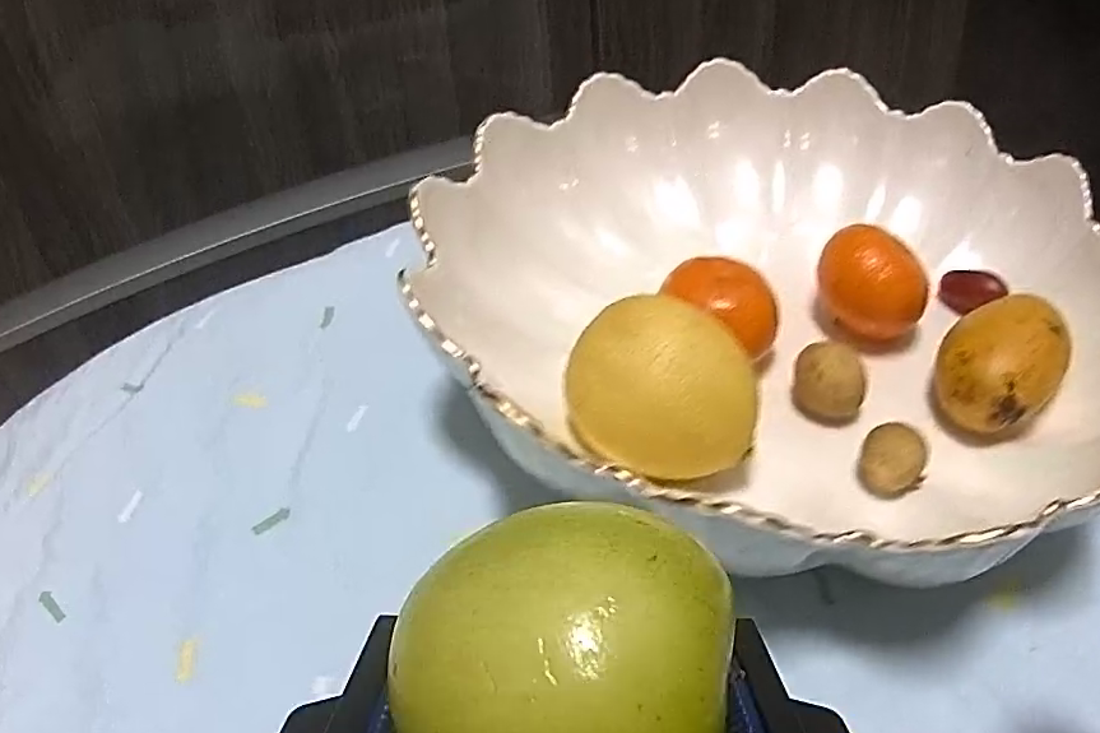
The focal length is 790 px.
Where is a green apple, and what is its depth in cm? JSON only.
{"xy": [561, 650], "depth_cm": 8.4}
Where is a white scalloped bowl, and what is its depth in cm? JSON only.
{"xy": [575, 213], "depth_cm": 33.5}
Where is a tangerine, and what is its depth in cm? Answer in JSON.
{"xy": [873, 282], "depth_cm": 27.5}
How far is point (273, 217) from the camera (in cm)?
54.3
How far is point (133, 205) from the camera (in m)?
0.487
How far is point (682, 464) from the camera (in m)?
0.233
